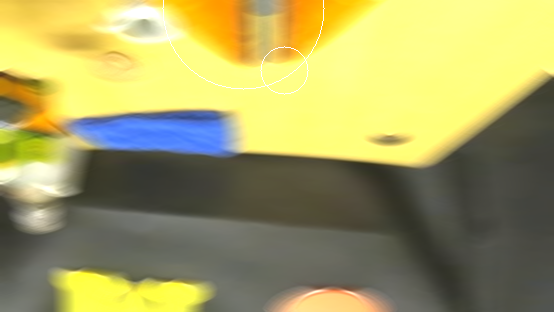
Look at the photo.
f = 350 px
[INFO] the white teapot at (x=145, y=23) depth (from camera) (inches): 11.2
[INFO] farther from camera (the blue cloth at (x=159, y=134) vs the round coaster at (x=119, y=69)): blue cloth
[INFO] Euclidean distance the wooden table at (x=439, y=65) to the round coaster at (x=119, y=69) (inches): 17.1
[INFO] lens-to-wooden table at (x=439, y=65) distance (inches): 15.4
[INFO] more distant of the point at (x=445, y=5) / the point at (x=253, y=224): point at (x=253, y=224)
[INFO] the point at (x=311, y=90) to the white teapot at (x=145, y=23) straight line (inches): 10.9
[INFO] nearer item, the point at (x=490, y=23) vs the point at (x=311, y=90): point at (x=490, y=23)
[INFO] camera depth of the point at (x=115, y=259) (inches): 26.0
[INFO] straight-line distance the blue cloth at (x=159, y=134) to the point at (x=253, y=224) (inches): 11.6
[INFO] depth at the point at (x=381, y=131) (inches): 24.4
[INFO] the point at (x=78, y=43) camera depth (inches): 14.9
